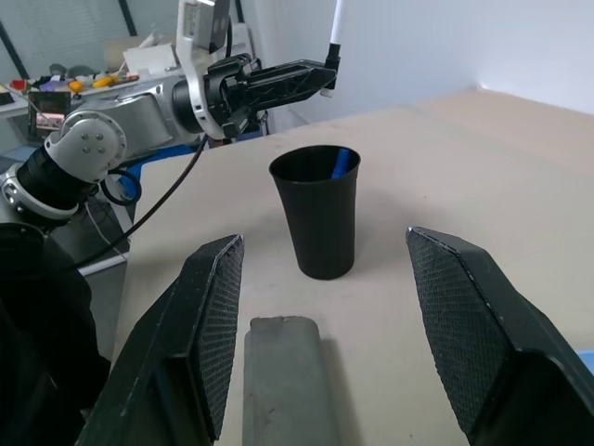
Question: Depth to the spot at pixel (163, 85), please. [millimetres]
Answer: approx. 324 mm

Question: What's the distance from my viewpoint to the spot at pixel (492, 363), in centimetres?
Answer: approx. 6.2 cm

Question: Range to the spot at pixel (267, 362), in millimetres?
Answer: approx. 243 mm

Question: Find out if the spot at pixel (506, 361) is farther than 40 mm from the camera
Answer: yes

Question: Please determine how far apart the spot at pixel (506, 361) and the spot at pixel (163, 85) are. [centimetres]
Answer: approx. 33.6 cm

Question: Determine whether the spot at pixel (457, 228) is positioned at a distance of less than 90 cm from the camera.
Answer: yes

